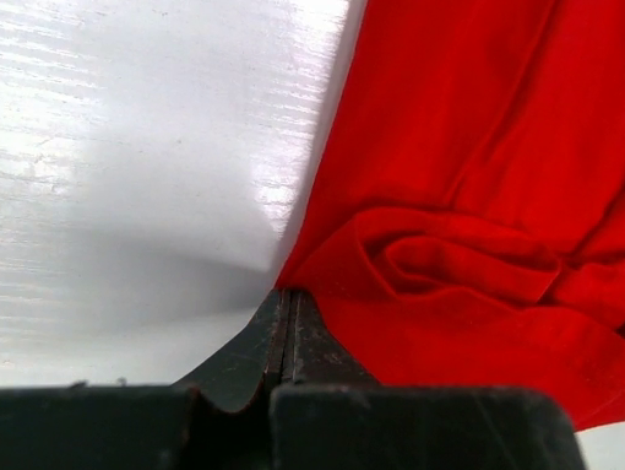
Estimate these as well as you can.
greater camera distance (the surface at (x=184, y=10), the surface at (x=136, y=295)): The surface at (x=136, y=295)
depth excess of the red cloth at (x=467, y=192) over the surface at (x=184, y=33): 3.6 cm
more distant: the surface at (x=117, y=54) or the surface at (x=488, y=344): The surface at (x=488, y=344)
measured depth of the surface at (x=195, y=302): 14.5 cm
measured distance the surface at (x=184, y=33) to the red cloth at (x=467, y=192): 9.3 cm
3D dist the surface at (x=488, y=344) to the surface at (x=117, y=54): 15.3 cm
